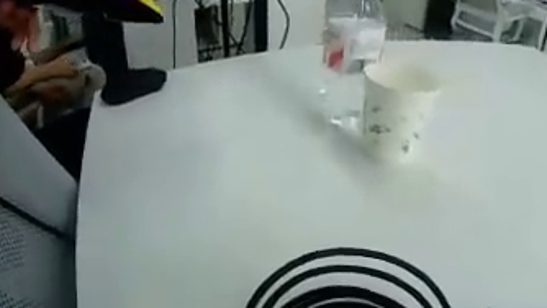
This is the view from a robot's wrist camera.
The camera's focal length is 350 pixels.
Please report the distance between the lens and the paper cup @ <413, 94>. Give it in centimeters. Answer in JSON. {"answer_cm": 27.1}
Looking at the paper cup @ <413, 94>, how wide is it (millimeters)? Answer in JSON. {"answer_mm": 60}
